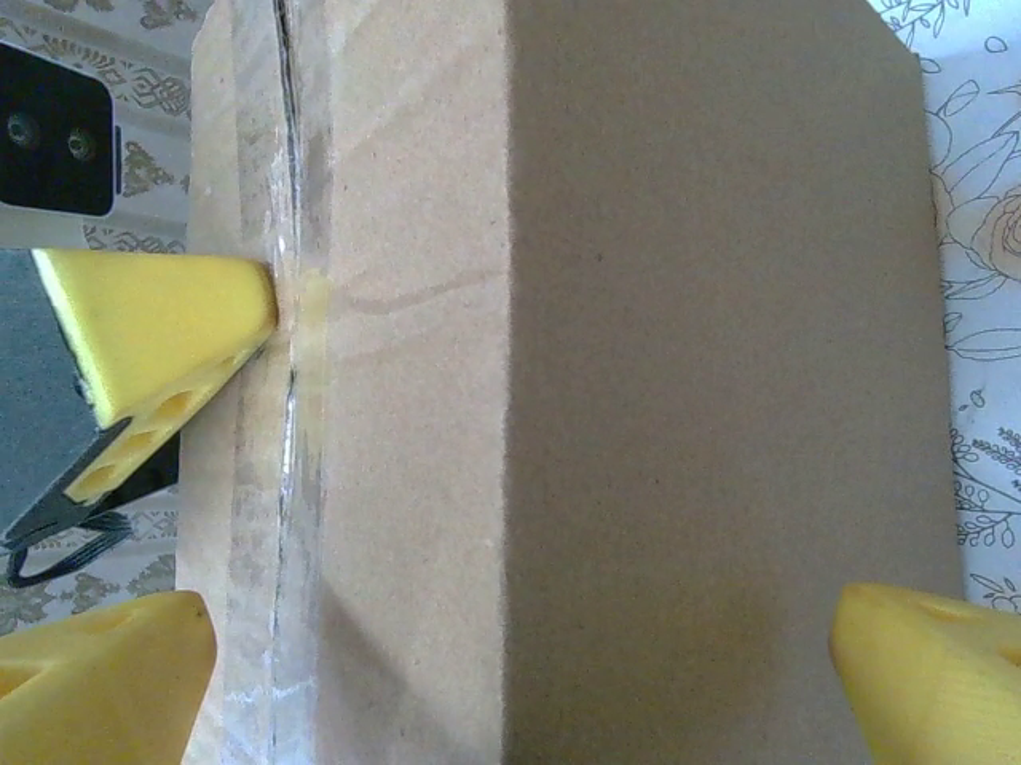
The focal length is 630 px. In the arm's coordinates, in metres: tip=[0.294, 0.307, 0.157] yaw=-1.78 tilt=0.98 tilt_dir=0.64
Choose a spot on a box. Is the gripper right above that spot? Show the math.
Box: at (579, 429)
Going straight down, the gripper lands at: (523, 619)
Offset right in the image ≈ 0.023 m
Offset up in the image ≈ 0.026 m
Image right, in the arm's axes = (cos(yaw), sin(yaw)) = (cos(-1.78), sin(-1.78)) = (-0.208, -0.978)
Image up, in the arm's axes = (-sin(yaw), cos(yaw)) = (0.978, -0.208)
Move = offset right × image right + offset up × image up = 0.023 × (-0.208, -0.978) + 0.026 × (0.978, -0.208) = (0.021, -0.028) m
Target = tip + move = (0.294, 0.307) + (0.021, -0.028) = (0.315, 0.279) m
Distance to move = √(0.021² + (-0.028)²) = 0.035 m
Lined up (within 0.02 m)? 0.035 ≥ 0.02, so no
